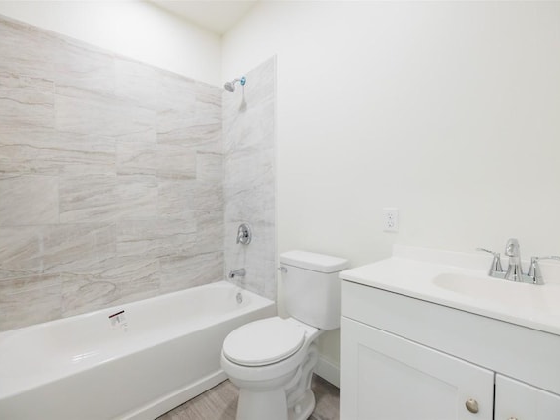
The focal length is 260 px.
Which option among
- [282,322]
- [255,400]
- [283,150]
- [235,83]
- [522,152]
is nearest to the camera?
[522,152]

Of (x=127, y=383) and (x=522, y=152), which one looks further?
(x=127, y=383)

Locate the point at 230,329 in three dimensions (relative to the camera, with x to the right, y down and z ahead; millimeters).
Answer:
(-319, 772, 1702)

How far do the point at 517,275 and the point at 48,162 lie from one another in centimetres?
240

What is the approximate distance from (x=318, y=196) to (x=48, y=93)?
5.79ft

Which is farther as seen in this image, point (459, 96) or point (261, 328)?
point (261, 328)

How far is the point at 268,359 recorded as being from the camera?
1141 mm

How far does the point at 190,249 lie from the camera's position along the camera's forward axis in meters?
2.20

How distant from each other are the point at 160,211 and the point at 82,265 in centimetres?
60

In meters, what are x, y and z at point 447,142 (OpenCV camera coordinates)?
(0.72, -0.29, 1.13)

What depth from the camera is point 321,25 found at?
158 centimetres

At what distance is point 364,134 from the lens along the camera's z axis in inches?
55.5

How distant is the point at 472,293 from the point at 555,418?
442 mm

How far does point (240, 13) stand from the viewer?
6.88ft

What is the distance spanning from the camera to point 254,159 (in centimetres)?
207

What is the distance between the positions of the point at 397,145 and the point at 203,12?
1.88 m

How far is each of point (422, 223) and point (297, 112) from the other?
104 cm

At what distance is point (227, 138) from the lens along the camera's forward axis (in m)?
2.32

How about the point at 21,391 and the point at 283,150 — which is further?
the point at 283,150

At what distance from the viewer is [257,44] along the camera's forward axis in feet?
6.61

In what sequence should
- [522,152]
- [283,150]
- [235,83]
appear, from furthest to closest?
[235,83] → [283,150] → [522,152]

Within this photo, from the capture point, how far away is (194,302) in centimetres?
217

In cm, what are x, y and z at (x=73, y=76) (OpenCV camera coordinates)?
(-132, -86, 168)
